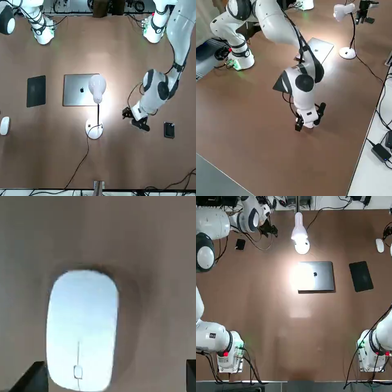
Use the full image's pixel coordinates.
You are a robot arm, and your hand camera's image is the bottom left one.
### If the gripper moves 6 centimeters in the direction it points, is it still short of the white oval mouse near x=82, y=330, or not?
No.

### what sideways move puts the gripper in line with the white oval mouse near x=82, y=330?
2.9 centimeters to the left.

